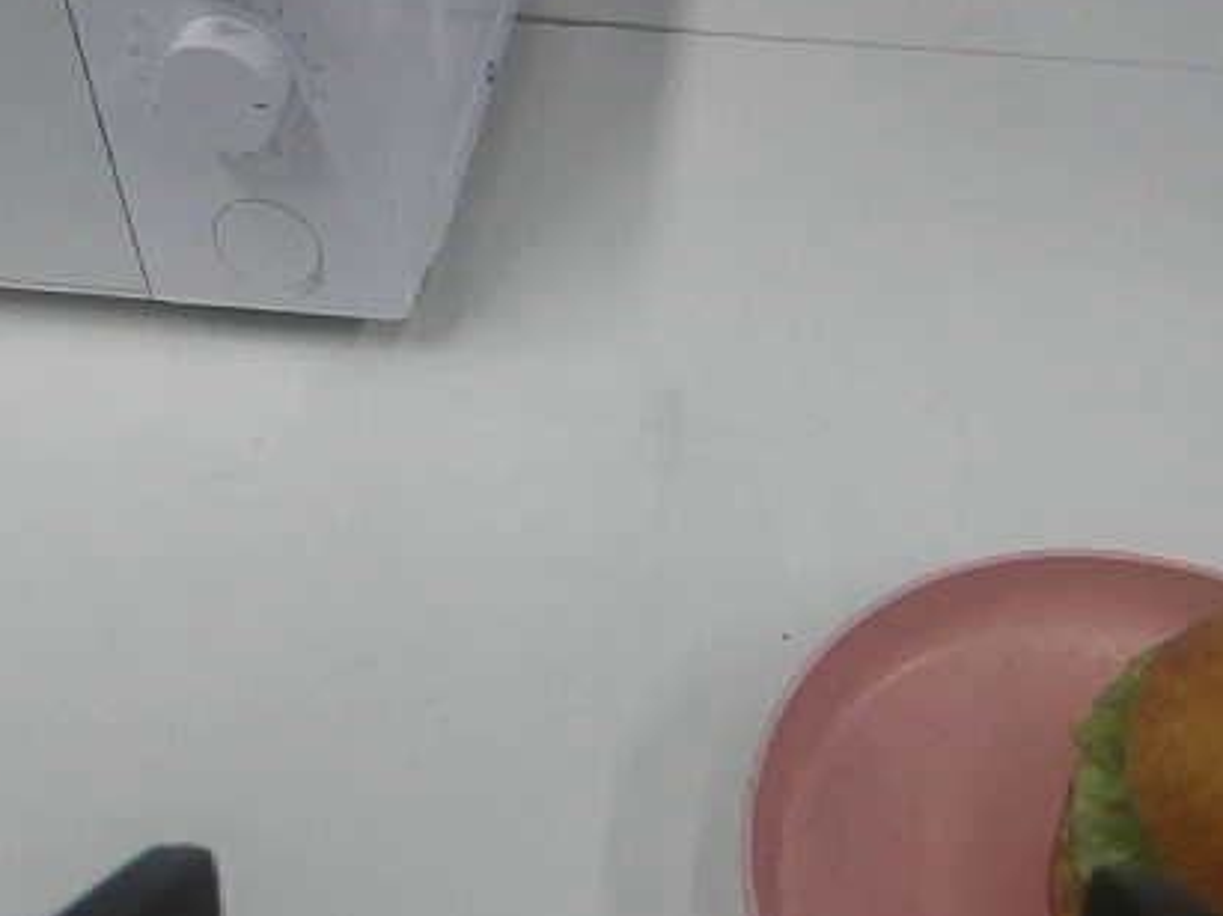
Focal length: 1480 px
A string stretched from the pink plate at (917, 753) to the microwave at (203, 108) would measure 27.5 centimeters.
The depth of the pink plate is 40.5 centimeters.
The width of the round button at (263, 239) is 3.4 centimeters.
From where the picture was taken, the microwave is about 43.4 centimeters away.
